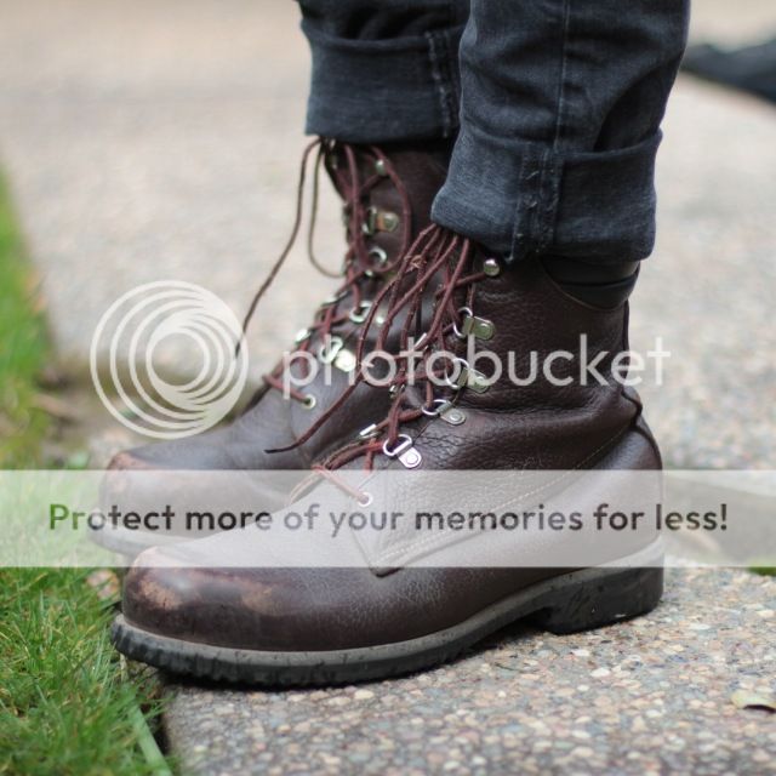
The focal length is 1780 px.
- longest extent of the rubber lug sole at pixel (422,652): 0.31m
- greater longest dimension the leather work boot at pixel (414,451) vs the rolled denim cuff at pixel (551,199): The leather work boot
